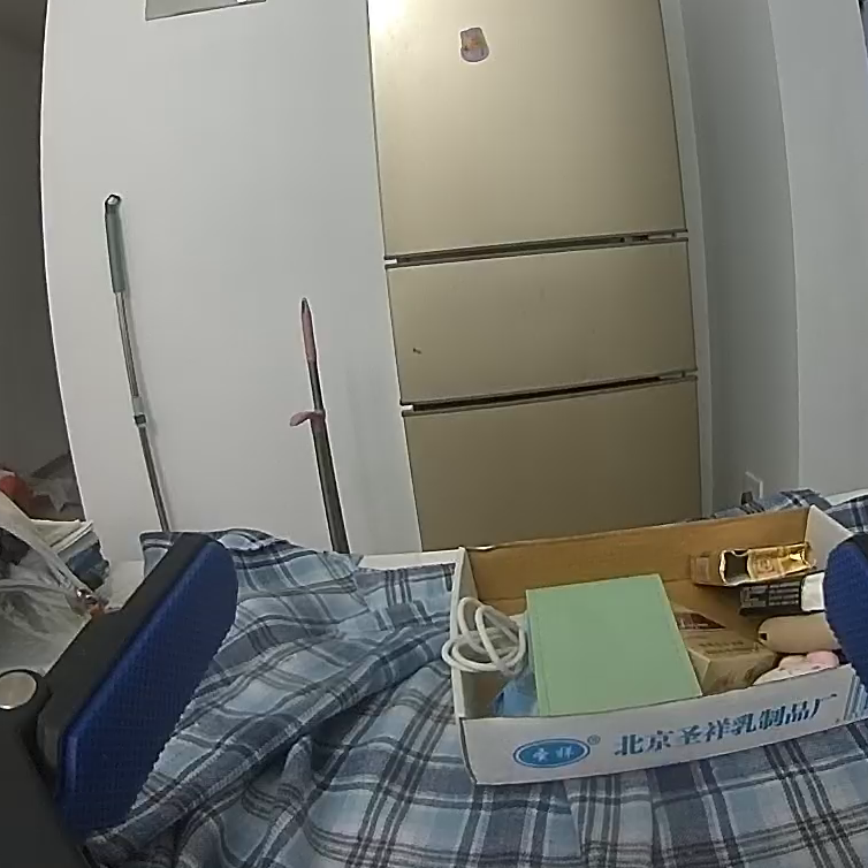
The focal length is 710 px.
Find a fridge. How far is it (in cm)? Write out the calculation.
Location: (523, 98)
Opposite edges: (380, 194), (678, 167)
Apparent size = sqrt((678 - 380)^2 + (194 - 167)^2) = 299 px
True size: about 51.3 cm
Depth = focal length * true size / apparent size = 710 * 51.3 / 299 = 121.8 cm
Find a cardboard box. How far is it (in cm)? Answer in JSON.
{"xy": [504, 747], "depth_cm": 25.6}
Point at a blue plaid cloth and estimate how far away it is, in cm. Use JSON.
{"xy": [312, 857], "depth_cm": 21.2}
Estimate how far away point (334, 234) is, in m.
1.611
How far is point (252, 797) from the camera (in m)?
0.236
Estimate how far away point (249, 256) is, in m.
1.585
